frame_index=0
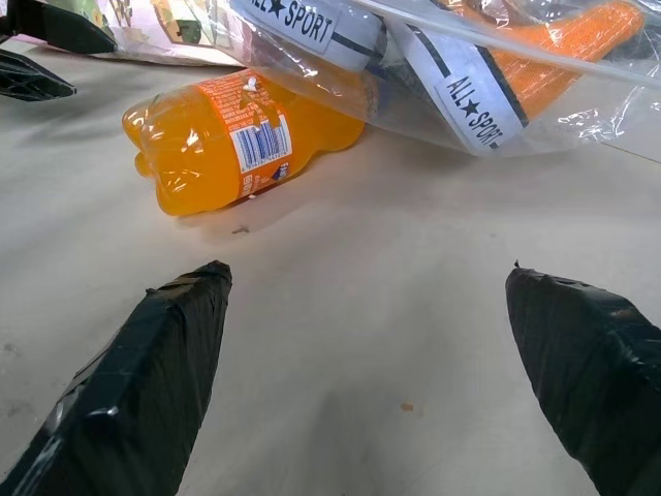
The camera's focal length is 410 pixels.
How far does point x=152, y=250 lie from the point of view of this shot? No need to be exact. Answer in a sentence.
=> Seen from the camera, point x=152, y=250 lies at a depth of 19 cm.
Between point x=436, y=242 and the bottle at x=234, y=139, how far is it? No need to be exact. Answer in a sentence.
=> As the crow flies, the bottle at x=234, y=139 to point x=436, y=242 is 10 cm.
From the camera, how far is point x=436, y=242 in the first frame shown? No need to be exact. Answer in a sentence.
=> From where the picture was taken, point x=436, y=242 in the first frame shown is about 18 cm away.
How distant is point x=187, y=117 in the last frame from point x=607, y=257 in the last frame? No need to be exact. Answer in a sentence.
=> Measured point to point, point x=607, y=257 in the last frame and point x=187, y=117 in the last frame are 19 cm apart.
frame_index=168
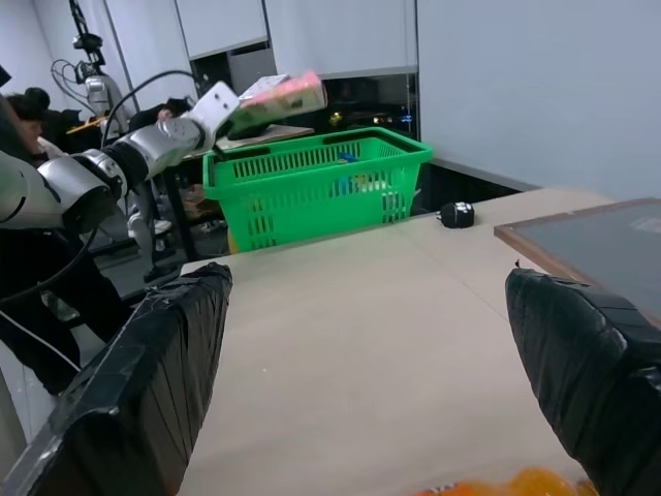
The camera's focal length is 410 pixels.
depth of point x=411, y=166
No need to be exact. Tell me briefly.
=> Point x=411, y=166 sits 73 cm from the camera.
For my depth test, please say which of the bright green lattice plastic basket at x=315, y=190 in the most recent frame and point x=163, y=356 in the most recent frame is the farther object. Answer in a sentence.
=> Of the bright green lattice plastic basket at x=315, y=190 in the most recent frame and point x=163, y=356 in the most recent frame, the more remote from the camera is the bright green lattice plastic basket at x=315, y=190 in the most recent frame.
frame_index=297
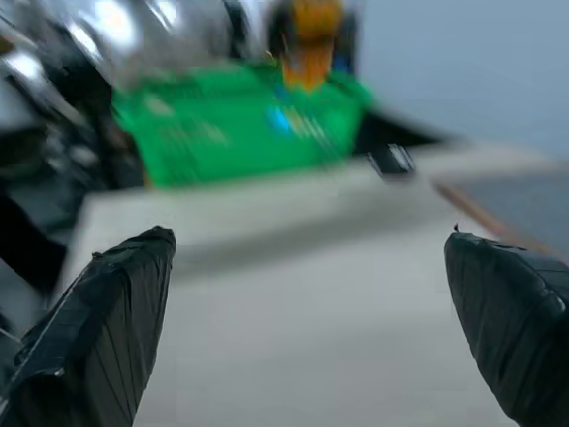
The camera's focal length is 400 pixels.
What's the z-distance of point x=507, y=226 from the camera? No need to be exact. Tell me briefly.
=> Measured from the camera, point x=507, y=226 is 46 cm away.
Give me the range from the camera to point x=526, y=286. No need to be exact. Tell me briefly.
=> The depth at point x=526, y=286 is 7 cm.
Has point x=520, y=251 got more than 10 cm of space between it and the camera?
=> no
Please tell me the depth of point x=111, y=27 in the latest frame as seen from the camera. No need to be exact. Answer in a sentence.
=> Relative to the camera, point x=111, y=27 in the latest frame sits at a depth of 29 cm.
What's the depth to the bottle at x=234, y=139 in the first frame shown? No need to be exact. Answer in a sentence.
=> The bottle at x=234, y=139 in the first frame shown appears at a camera distance of 18 cm.
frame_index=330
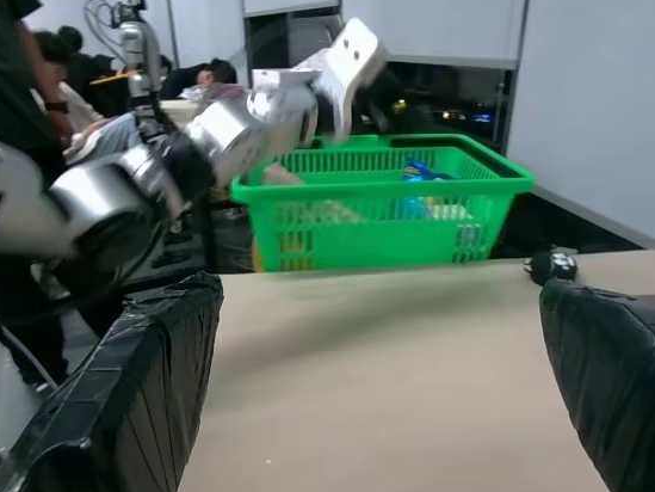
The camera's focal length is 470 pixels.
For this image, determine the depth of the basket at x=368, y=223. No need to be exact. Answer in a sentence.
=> The distance from the camera to the basket at x=368, y=223 is 63 cm.
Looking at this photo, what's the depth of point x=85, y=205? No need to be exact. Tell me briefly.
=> The distance from the camera to point x=85, y=205 is 35 cm.
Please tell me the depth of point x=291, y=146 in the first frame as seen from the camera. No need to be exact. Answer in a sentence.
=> The depth of point x=291, y=146 in the first frame is 20 cm.
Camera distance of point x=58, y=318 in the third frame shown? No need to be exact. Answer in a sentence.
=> The z-distance from the camera to point x=58, y=318 in the third frame shown is 6 cm.
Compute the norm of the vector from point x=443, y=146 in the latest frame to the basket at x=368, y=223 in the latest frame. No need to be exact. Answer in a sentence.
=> In the real scene, point x=443, y=146 in the latest frame and the basket at x=368, y=223 in the latest frame are separated by 27 cm, point to point.
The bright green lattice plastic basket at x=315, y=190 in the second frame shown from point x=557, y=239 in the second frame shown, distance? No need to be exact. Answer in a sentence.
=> In the real scene, the bright green lattice plastic basket at x=315, y=190 in the second frame shown and point x=557, y=239 in the second frame shown are separated by 37 cm, point to point.
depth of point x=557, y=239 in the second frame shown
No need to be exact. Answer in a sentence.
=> The distance from the camera to point x=557, y=239 in the second frame shown is 56 cm.
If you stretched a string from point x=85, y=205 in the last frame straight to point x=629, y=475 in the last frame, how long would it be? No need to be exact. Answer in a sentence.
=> Taking depth into account, point x=85, y=205 in the last frame and point x=629, y=475 in the last frame are 36 cm apart.
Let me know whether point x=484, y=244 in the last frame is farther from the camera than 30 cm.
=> yes
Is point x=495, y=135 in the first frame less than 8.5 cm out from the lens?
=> no
